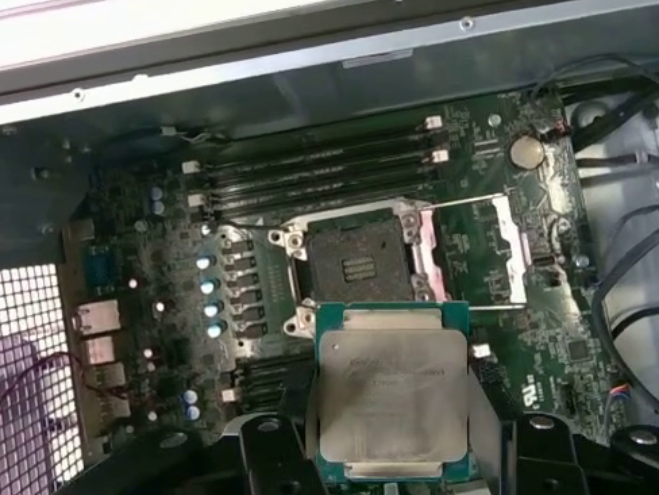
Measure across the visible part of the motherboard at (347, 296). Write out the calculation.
Physical span ≈ 30.0 cm
Edge pixels: (81, 337), (591, 260)
Apparent span = √((591 − 81)² + (337 − 260)²) = 516 px
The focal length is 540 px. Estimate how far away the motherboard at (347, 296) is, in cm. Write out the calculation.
Depth = focal length × physical span ÷ apparent span = 540 × 30.0 ÷ 516 = 31.4 cm
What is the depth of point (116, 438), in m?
0.30
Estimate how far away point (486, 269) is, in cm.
32.6
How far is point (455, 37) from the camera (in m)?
0.19
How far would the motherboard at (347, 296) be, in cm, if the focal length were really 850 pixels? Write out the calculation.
Depth = focal length × physical span ÷ apparent span = 850 × 30.0 ÷ 516 = 49.4 cm
